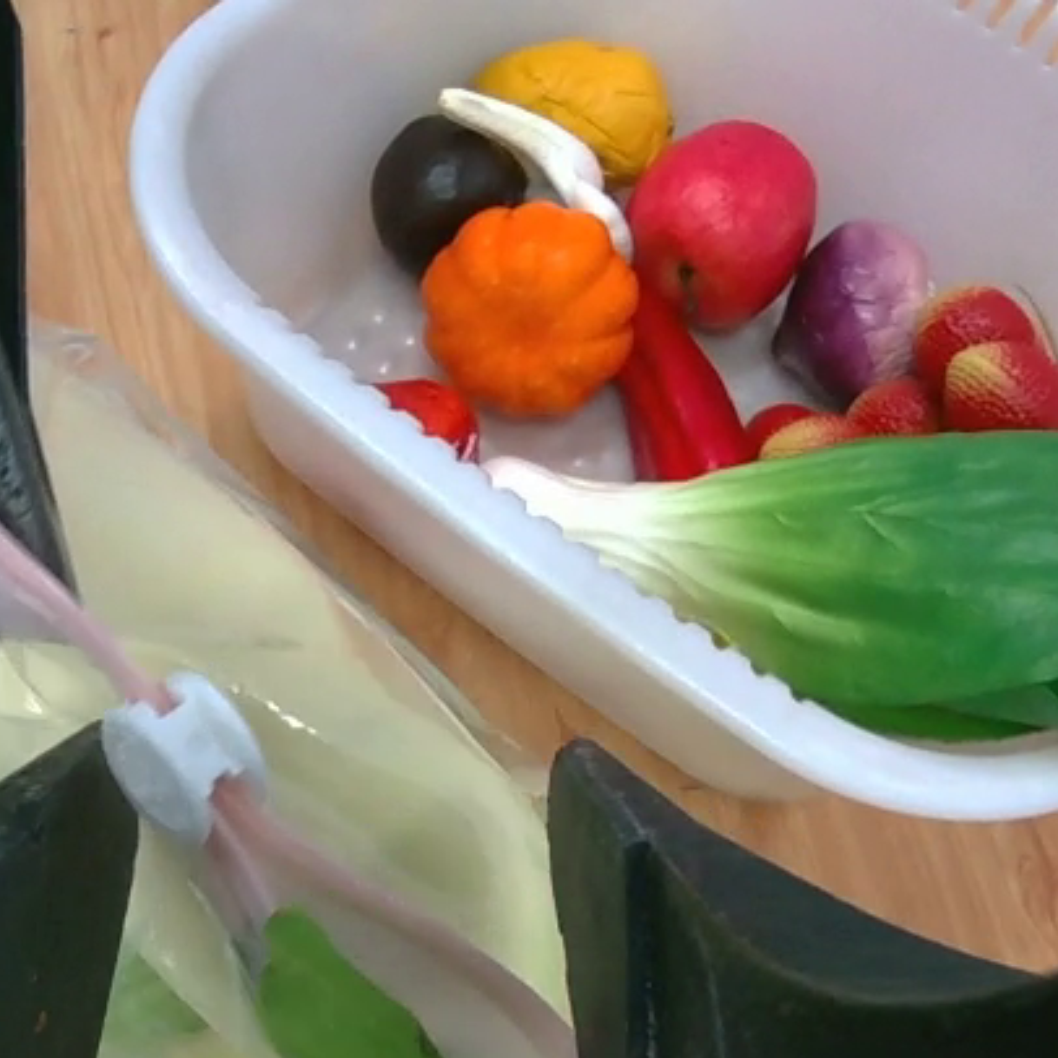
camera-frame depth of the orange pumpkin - 15.8 in
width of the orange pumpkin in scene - 3.0 in
